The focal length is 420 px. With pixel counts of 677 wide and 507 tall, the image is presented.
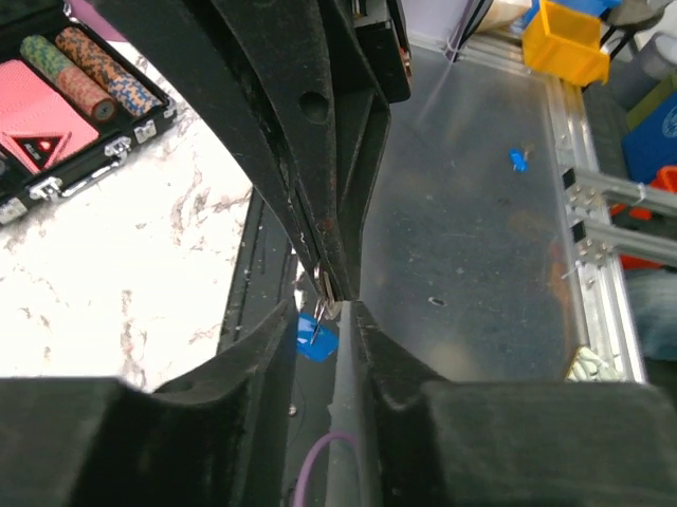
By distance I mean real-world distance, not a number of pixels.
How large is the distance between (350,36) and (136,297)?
1.475 feet

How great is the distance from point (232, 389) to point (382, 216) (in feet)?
1.81

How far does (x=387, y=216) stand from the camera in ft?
2.02

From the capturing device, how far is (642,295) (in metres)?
0.74

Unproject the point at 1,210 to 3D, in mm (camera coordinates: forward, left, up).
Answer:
(445, 369, 52)

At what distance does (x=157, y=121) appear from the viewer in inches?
21.59

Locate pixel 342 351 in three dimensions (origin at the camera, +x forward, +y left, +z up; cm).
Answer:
(51.4, -0.1, -11.5)

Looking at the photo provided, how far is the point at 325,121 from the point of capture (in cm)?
11.5

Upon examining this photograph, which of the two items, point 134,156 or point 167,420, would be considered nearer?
point 167,420

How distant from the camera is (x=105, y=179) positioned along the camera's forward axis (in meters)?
0.53

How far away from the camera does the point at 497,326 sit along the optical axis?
0.58 metres

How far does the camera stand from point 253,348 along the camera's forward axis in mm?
99

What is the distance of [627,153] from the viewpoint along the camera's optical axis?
2137 mm

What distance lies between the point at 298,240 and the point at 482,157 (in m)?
0.65

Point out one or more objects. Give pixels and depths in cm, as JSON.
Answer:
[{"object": "pink block", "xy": [36, 121], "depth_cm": 50.5}]

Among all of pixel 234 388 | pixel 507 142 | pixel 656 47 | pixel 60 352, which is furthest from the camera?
pixel 656 47

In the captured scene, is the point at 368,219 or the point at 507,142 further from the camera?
the point at 507,142

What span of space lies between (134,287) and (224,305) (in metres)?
0.10
